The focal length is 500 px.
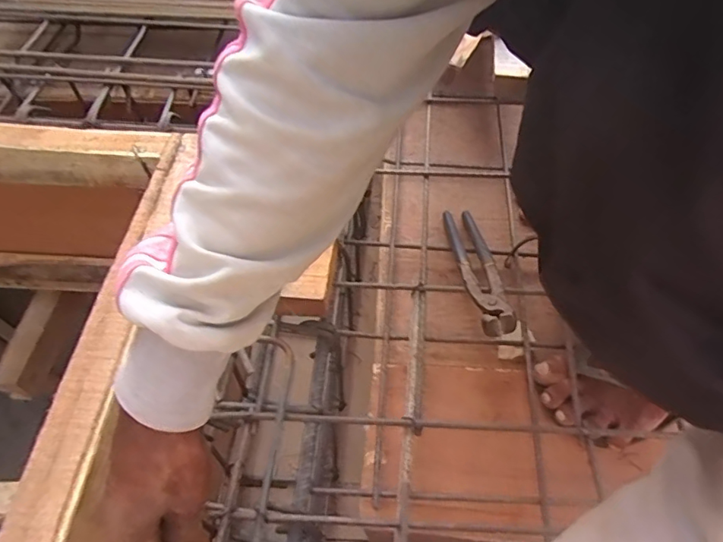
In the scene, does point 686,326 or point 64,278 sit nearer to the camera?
point 686,326

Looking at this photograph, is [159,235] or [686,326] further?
[159,235]

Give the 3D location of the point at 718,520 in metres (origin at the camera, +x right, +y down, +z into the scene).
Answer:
(0.162, 0.113, 0.215)

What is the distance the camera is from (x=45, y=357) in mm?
883

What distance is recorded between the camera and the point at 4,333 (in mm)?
1527

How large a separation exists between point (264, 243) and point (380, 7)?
5.55 inches

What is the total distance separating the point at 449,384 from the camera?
1.781ft

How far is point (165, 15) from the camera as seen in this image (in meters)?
0.836

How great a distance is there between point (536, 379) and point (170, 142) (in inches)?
19.53

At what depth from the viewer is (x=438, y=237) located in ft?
2.149

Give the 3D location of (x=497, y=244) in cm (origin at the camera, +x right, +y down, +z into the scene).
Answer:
(17.9, -3.4, 64.4)

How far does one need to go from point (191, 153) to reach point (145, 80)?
243 millimetres

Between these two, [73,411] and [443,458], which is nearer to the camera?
[73,411]

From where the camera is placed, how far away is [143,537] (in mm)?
337

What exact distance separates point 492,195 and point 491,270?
0.192m

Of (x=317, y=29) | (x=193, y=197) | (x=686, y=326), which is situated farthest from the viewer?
(x=193, y=197)

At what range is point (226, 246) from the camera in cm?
29.1

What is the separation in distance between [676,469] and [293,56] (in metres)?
0.289

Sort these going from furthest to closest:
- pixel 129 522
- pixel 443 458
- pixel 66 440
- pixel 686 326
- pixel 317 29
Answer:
pixel 443 458, pixel 66 440, pixel 129 522, pixel 317 29, pixel 686 326

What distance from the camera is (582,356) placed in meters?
0.501

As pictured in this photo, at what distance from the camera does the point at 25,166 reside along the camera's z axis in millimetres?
626

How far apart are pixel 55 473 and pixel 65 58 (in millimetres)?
653

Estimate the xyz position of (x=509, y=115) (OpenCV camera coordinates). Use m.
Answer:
(0.222, -0.233, 0.737)
